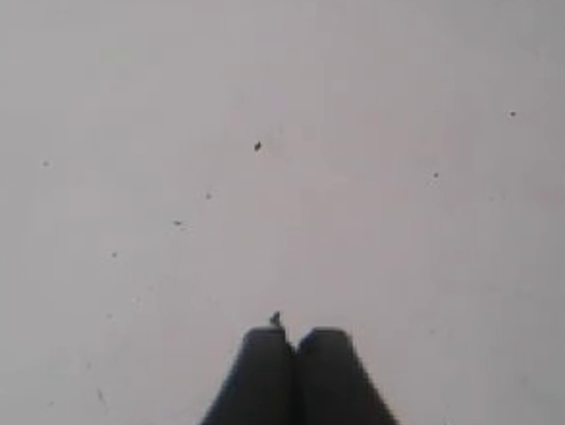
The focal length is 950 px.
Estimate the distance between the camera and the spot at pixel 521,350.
28.0 cm
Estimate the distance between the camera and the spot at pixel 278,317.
30.0 cm
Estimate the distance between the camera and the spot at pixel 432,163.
34.0 cm
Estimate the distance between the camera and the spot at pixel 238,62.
40.0 cm
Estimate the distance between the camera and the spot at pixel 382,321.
29.4 cm
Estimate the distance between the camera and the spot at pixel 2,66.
42.2 cm
